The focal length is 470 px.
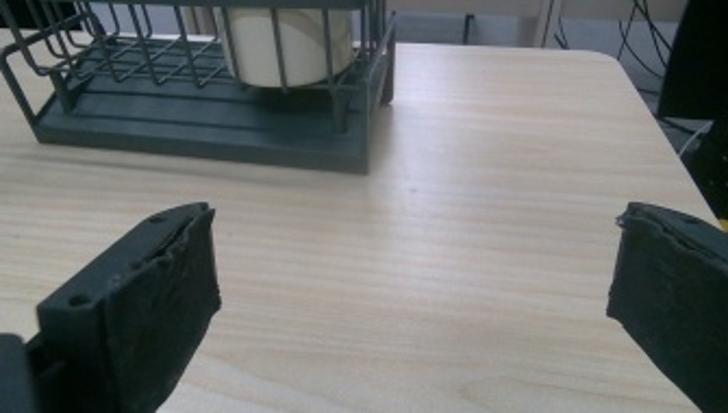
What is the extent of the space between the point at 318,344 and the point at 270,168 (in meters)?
0.13

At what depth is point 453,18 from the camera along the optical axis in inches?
95.30

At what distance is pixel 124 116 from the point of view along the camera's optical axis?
30.8cm

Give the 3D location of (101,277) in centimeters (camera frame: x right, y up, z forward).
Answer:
(-3.7, -1.0, 6.7)

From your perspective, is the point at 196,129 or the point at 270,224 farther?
the point at 196,129

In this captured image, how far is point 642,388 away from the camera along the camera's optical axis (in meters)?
0.17

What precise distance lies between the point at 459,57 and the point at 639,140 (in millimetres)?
173

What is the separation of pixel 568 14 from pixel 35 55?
1447 mm

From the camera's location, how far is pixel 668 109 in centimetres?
126.9

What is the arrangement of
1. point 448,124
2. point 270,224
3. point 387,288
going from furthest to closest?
point 448,124 > point 270,224 > point 387,288

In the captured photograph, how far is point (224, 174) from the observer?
0.931 feet

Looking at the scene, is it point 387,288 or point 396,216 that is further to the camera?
point 396,216

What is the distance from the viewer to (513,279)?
0.705 feet

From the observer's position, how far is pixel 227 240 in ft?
0.79

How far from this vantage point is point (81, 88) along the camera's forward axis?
1.063ft

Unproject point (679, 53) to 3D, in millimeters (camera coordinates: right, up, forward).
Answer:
(802, 390, 1173)

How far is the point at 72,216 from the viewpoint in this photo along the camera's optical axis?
25.7 cm

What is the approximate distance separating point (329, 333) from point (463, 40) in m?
2.21

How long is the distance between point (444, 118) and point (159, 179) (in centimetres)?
19.0

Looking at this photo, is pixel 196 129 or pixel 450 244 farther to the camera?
pixel 196 129

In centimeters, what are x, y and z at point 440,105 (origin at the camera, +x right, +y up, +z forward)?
(5.6, 7.5, 34.6)

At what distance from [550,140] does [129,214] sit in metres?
0.26

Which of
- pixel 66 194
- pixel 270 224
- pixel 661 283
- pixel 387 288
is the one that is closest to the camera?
pixel 661 283
